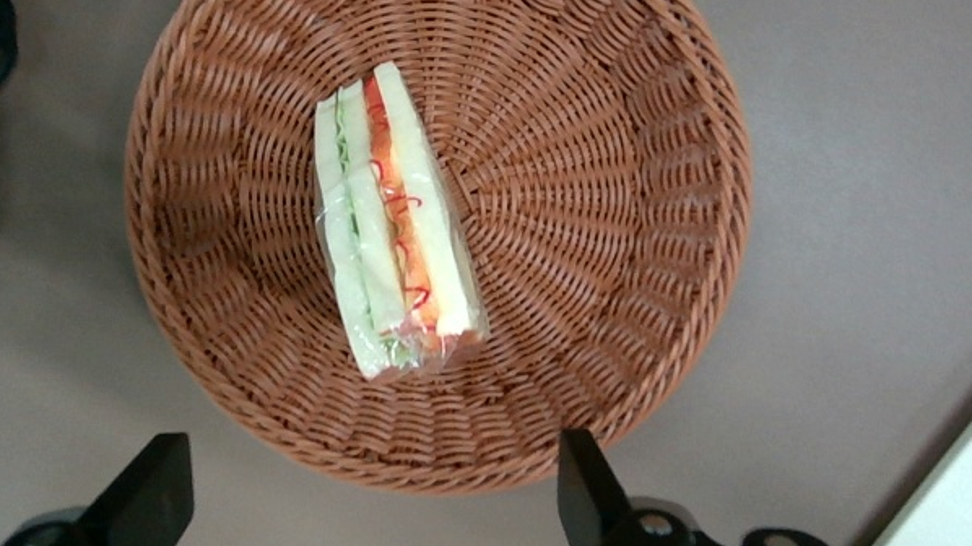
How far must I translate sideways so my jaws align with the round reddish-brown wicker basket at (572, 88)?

7.3 cm to the right.

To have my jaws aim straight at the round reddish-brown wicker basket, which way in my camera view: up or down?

Up.

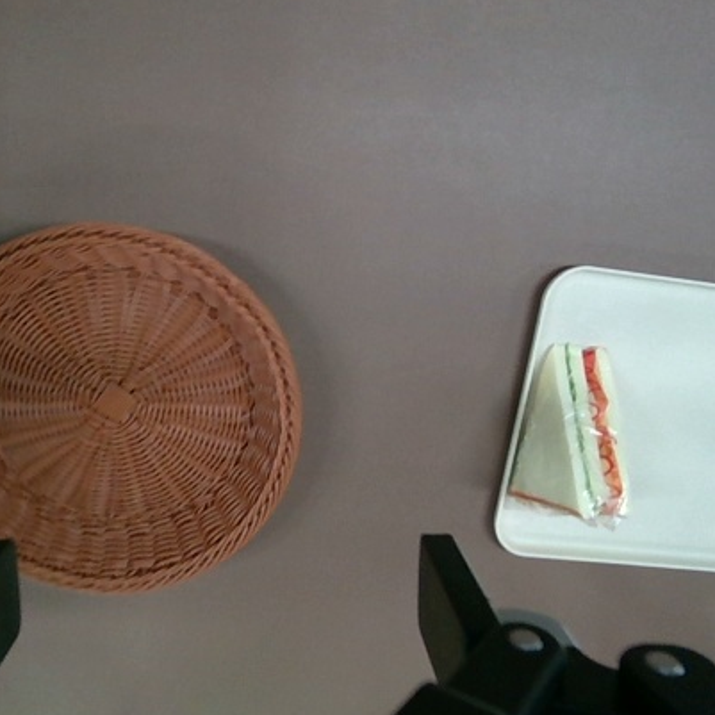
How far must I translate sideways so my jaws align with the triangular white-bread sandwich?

21.4 cm to the right.

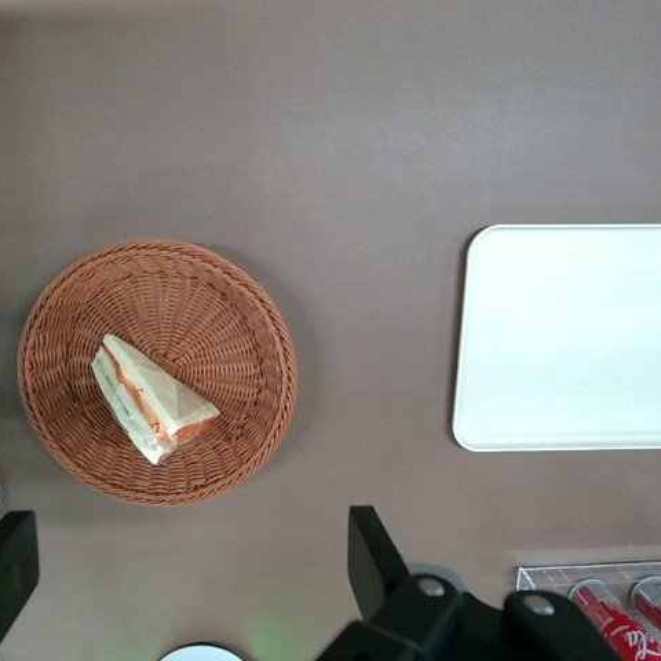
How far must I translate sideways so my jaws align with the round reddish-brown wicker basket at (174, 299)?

8.1 cm to the left.

